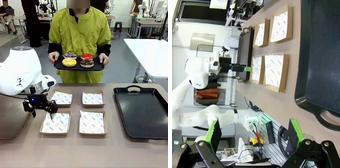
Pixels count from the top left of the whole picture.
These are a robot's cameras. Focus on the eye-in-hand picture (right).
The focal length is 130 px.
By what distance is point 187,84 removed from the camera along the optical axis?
0.681 metres

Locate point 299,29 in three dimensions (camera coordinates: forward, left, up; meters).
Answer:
(0.395, -0.153, 0.190)

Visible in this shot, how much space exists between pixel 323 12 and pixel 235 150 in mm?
3758

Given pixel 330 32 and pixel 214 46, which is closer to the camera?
pixel 330 32

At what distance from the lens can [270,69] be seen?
52.8 centimetres

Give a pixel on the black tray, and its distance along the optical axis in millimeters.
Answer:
[335,53], 266 millimeters

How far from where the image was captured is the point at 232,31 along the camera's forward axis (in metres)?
4.239

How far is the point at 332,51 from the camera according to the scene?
27.4cm

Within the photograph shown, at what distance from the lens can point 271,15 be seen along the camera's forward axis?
0.585 meters

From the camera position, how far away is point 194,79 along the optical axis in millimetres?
612

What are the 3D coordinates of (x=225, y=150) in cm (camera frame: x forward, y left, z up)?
(336.5, 89.4, -198.3)

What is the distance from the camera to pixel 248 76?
82.4 centimetres

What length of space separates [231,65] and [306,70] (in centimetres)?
40.8

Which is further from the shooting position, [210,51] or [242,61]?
[210,51]

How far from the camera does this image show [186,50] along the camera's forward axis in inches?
147.49

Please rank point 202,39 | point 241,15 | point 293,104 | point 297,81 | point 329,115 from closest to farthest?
1. point 329,115
2. point 297,81
3. point 293,104
4. point 241,15
5. point 202,39

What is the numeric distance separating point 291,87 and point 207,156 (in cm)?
39.3

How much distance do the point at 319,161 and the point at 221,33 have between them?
461.2 cm
